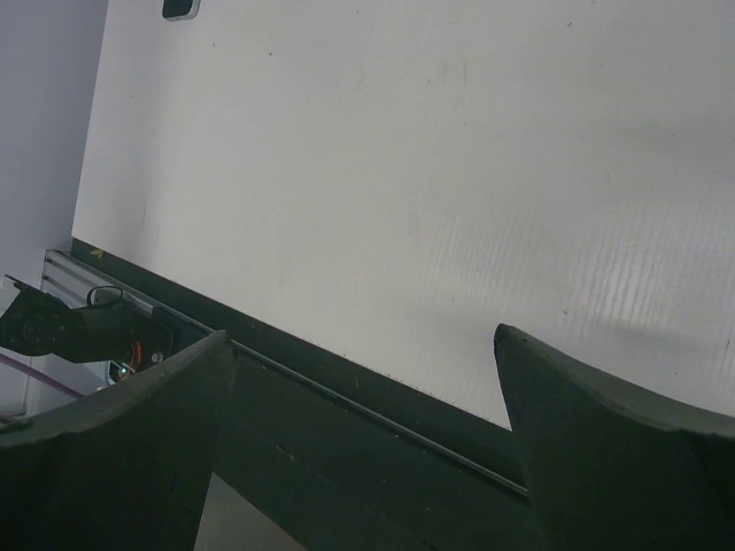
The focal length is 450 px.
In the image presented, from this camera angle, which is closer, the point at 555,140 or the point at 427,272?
the point at 555,140

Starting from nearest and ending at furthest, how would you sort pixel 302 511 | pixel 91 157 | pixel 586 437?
pixel 586 437 → pixel 302 511 → pixel 91 157

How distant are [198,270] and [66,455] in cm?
44.9

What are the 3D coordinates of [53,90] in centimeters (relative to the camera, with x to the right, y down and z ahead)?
(-49.4, -30.0, 69.4)

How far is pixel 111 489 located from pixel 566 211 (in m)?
0.265

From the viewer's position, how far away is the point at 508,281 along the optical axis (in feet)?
0.948

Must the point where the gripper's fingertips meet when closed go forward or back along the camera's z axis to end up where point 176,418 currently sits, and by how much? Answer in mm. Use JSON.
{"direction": "back", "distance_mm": 48}

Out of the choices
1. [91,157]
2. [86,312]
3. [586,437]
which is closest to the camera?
[586,437]

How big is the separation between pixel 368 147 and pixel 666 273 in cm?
22.7

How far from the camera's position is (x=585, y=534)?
0.289 ft

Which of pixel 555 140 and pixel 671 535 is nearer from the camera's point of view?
pixel 671 535

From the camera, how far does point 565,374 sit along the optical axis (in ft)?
0.319

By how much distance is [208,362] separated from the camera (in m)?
0.122

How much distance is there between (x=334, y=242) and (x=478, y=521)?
23.1 cm

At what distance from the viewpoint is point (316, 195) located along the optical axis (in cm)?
39.1

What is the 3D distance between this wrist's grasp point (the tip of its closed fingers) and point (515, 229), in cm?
17.5

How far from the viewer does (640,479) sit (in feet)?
0.228

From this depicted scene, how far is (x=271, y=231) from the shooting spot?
16.66 inches

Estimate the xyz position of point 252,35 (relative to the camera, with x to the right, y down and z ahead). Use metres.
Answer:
(-0.119, -0.252, 0.454)

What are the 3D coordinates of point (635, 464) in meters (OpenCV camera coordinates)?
(0.042, 0.029, 0.071)

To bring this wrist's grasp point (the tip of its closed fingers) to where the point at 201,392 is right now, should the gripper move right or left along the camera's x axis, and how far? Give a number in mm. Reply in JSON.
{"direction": "left", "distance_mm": 42}

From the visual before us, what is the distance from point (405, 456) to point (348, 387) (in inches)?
2.83

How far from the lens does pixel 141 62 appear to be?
1.930ft

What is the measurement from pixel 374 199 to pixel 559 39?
0.163 metres

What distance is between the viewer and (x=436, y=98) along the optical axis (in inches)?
12.81

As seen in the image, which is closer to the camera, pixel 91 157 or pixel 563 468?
pixel 563 468

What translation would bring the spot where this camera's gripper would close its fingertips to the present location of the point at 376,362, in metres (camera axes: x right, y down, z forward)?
(0.007, 0.045, 0.197)
